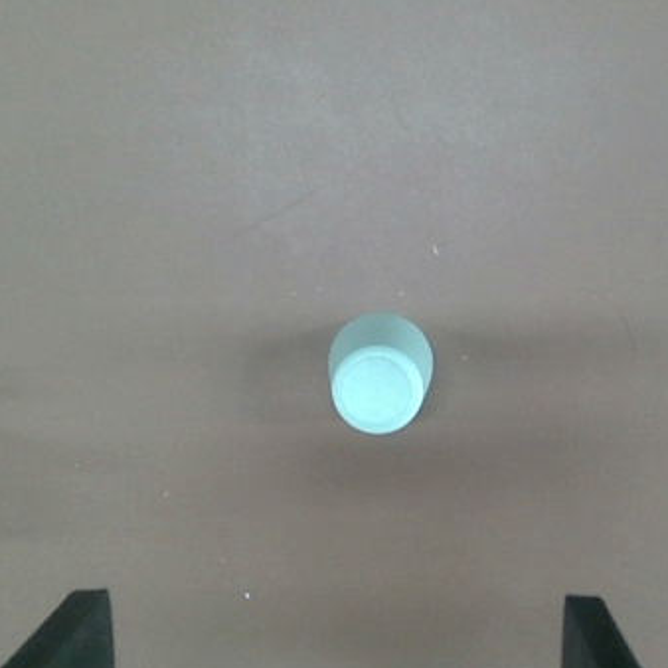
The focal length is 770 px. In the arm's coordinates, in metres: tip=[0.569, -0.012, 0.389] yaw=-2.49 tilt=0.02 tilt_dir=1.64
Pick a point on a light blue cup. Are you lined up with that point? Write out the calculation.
Light blue cup: pixel (380, 352)
Going straight down, the gripper lands at: (380, 365)
Offset right in the picture ≈ 0.000 m
Offset up in the picture ≈ 0.008 m
Picture right, in the arm's axes = (cos(yaw), sin(yaw)) = (cos(-2.49), sin(-2.49)) = (-0.795, -0.606)
Picture up, in the arm's axes = (-sin(yaw), cos(yaw)) = (0.606, -0.795)
Move = offset right × picture right + offset up × picture up = 0.000 × (-0.795, -0.606) + 0.008 × (0.606, -0.795) = (0.005, -0.006) m
New position = tip + move = (0.569, -0.012) + (0.005, -0.006) = (0.574, -0.018) m
Distance to move = √(0.005² + (-0.006)²) = 0.008 m
Lined up (within 0.02 m)? 0.008 < 0.02, so yes
